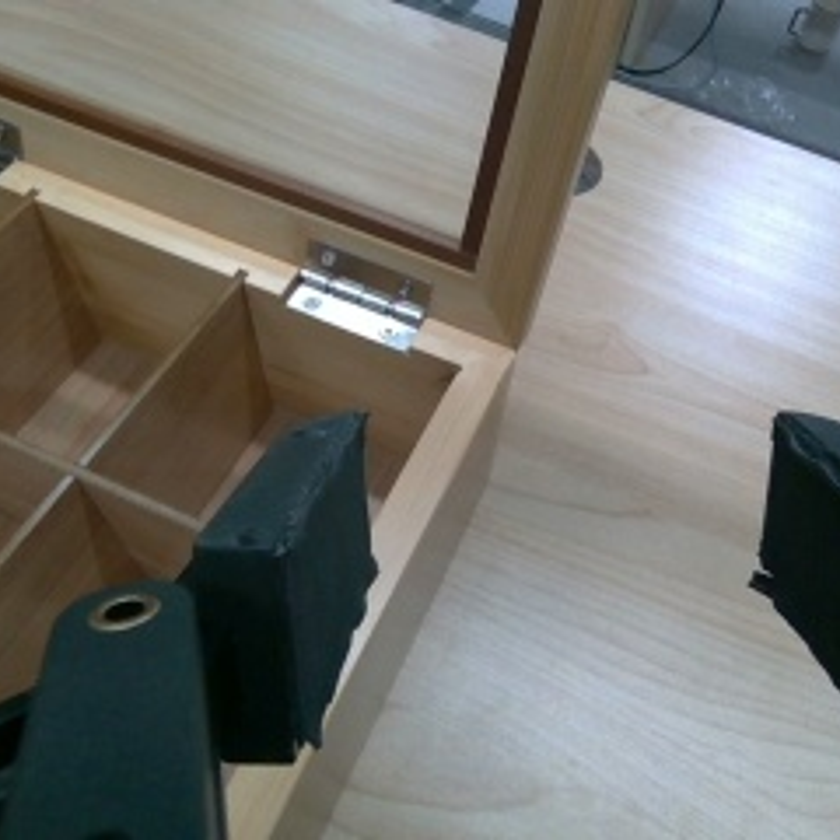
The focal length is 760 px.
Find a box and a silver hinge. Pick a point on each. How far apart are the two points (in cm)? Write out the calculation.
Box: pixel (57, 260), depth ≈ 23.8 cm
Silver hinge: pixel (351, 292), depth ≈ 21.5 cm
Offset across the image ≈ 9.8 cm
Depth offset = 23.8 - 21.5 = 2.3 cm
Straight-line distance = √(offset across the image² + depth offset²) = √(9.8² + 2.3²) = 10.1 cm
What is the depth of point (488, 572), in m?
0.25
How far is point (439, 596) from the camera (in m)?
0.24
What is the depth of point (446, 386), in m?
0.21
